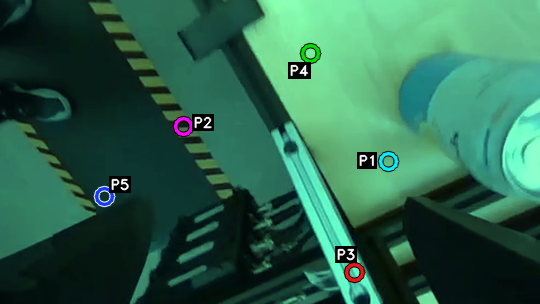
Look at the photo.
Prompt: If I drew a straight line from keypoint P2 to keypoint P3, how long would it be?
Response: About 99.3cm

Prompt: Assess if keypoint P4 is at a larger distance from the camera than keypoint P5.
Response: No

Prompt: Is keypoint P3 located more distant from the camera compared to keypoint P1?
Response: No

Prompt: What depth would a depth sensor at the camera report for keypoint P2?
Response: About 115.0cm

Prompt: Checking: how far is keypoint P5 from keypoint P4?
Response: About 116.5cm

